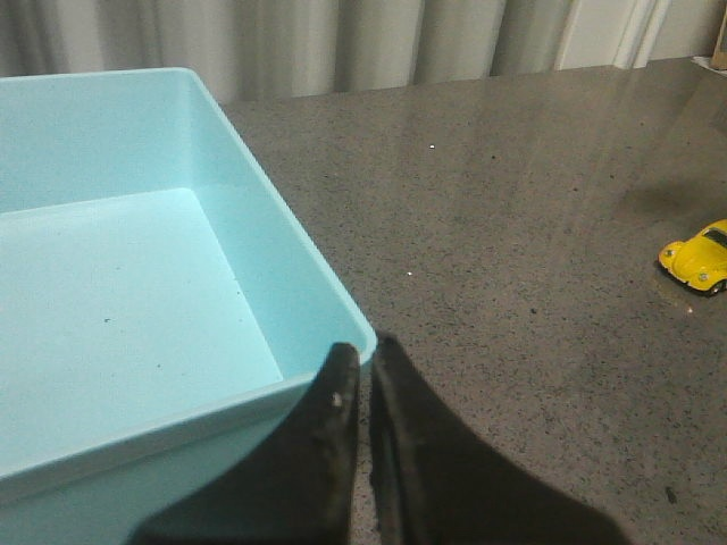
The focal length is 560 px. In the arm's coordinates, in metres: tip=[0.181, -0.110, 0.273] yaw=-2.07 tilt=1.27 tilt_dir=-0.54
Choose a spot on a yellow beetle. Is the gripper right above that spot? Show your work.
Yellow beetle: pixel (695, 261)
Spot straight below the gripper: below the image
Gap right in the image ≈ 0.286 m
Gap up in the image ≈ 0.271 m
Image right, in the arm's axes = (cos(yaw), sin(yaw)) = (cos(-2.07), sin(-2.07)) = (-0.479, -0.878)
Image up, in the arm's axes = (-sin(yaw), cos(yaw)) = (0.878, -0.479)
Move = gap right * image right + gap up * image up = 0.286 * (-0.479, -0.878) + 0.271 * (0.878, -0.479) = (0.101, -0.381) m
New position = tip + move = (0.181, -0.110) + (0.101, -0.381) = (0.282, -0.491) m
Distance to move = sqrt(0.101^2 + (-0.381)^2) = 0.394 m
Lined up (within 0.02 m)? 0.394 >= 0.02, so no
